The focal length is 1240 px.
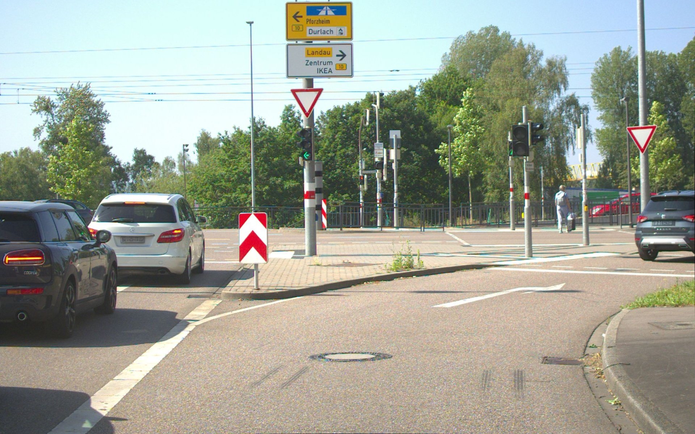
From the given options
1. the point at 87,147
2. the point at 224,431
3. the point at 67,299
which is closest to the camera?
the point at 224,431

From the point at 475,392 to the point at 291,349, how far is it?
10.0ft

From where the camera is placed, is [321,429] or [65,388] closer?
[321,429]

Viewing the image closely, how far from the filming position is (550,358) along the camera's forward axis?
453 inches

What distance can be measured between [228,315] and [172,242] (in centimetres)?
490

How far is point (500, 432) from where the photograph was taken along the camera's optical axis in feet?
26.5

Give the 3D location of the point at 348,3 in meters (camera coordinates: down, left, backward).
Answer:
(-5.11, -0.08, -30.43)

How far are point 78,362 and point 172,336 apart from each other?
6.67 ft

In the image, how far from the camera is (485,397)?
30.8 ft

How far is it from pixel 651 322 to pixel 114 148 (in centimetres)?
6335

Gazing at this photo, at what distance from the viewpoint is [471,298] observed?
60.2 feet

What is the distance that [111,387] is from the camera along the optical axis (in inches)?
393

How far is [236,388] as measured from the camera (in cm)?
980

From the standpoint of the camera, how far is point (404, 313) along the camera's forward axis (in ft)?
53.2

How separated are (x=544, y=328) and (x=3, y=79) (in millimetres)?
21029

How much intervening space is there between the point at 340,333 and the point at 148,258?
7280 mm

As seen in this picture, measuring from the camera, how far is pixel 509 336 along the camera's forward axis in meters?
13.5

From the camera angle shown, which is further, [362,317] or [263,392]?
[362,317]

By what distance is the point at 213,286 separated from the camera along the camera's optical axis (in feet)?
67.4

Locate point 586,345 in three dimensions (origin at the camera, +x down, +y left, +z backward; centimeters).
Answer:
(134, -244, -1251)

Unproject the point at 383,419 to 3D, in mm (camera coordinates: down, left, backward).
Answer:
(1411, -264, -8502)

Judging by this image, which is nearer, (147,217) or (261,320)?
(261,320)

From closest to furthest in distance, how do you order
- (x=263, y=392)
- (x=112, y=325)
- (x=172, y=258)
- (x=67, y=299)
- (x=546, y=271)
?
(x=263, y=392)
(x=67, y=299)
(x=112, y=325)
(x=172, y=258)
(x=546, y=271)
